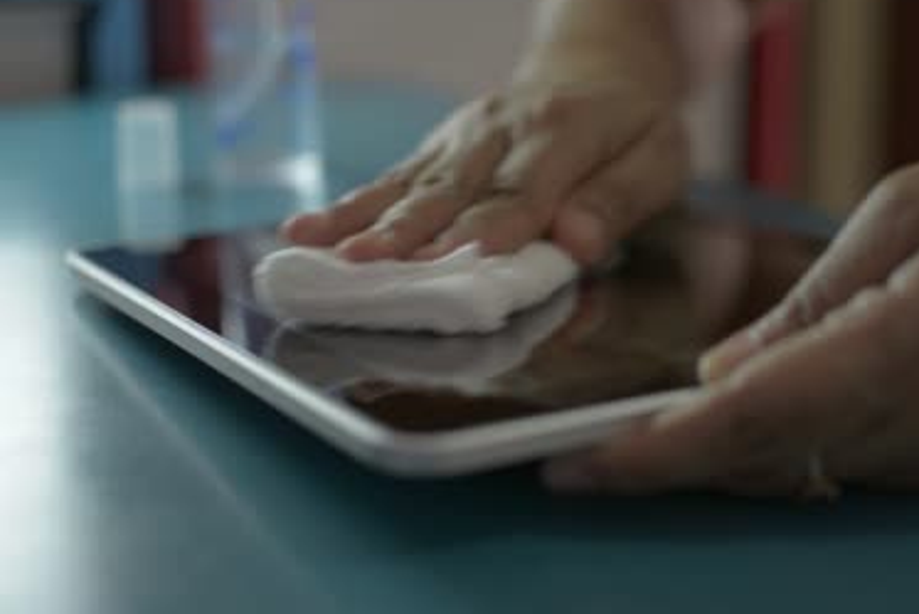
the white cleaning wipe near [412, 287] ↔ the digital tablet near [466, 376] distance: 5.9 centimeters
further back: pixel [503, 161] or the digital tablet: Pixel [503, 161]
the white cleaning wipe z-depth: 76.7 centimeters
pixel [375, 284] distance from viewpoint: 78.1 centimeters
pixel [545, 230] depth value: 87.7 centimeters
